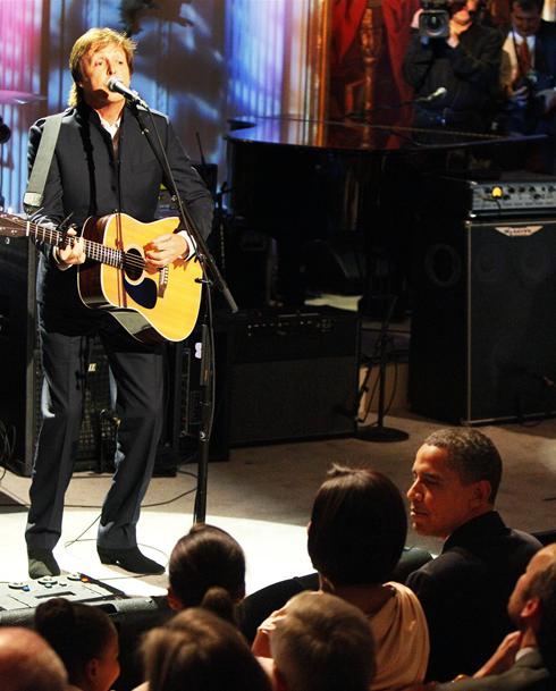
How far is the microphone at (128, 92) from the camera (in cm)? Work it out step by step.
Edge pixels: (108, 82), (148, 106)
Real size parallel to the image plane ≈ 14.6 cm
Size in the image = √((148 - 108)² + (106 - 82)²) = 47 px
Focal length ≈ 2820 px
Distance = focal length · real size / size in the image = 2820 · 14.6 / 47 = 876.0 cm
